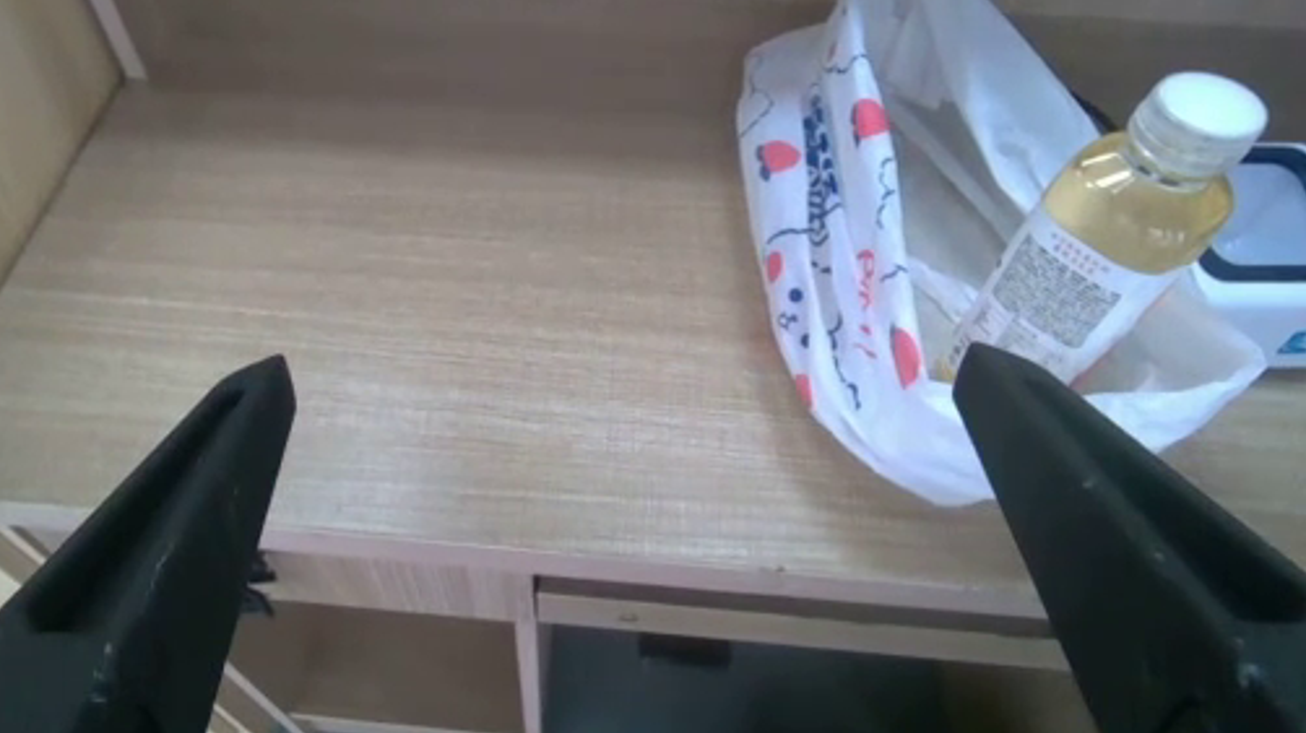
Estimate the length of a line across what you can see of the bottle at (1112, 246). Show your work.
Physical span ≈ 6.5 cm
Endpoints: (1050, 186), (1162, 295)
Span in the image = √((1162 - 1050)² + (295 - 186)²) = 156 px
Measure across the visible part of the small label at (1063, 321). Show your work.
Physical span ≈ 5.9 cm
Endpoints: (992, 277), (1107, 348)
Span in the image = √((1107 - 992)² + (348 - 277)²) = 135 px
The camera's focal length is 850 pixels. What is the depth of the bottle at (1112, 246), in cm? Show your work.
Depth = focal length · physical span / span in the image = 850 · 6.5 / 156 = 35.4 cm
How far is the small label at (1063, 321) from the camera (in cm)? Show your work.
Depth = focal length · physical span / span in the image = 850 · 5.9 / 135 = 37.1 cm
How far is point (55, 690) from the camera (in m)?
0.072
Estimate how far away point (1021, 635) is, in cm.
46.7
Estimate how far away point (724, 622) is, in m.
0.501
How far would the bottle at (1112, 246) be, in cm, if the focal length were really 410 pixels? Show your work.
Depth = focal length · physical span / span in the image = 410 · 6.5 / 156 = 17.1 cm
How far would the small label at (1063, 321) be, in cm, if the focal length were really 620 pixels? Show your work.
Depth = focal length · physical span / span in the image = 620 · 5.9 / 135 = 27.1 cm
